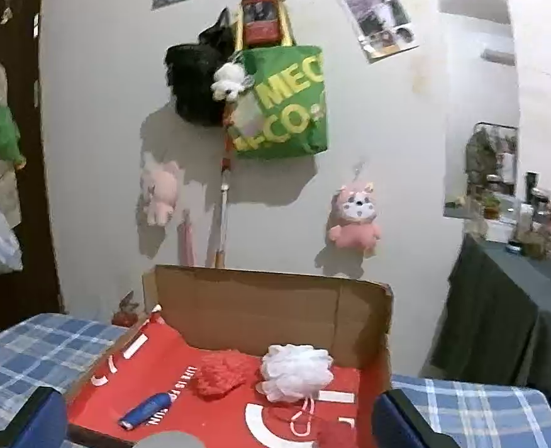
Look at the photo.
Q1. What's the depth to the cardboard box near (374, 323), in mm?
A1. The cardboard box near (374, 323) appears at a camera distance of 530 mm.

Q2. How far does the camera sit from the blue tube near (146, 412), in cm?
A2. Along the camera's viewing axis, the blue tube near (146, 412) is 41.1 cm out.

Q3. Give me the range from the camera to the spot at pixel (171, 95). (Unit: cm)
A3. Looking through the camera, the spot at pixel (171, 95) is about 147.5 cm away.

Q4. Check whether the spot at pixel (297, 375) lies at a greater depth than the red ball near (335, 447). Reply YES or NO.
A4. YES

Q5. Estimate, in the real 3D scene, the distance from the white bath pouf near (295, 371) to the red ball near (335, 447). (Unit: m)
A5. Going straight from the white bath pouf near (295, 371) to the red ball near (335, 447) covers 0.117 m.

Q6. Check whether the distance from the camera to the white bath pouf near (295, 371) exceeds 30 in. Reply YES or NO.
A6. NO

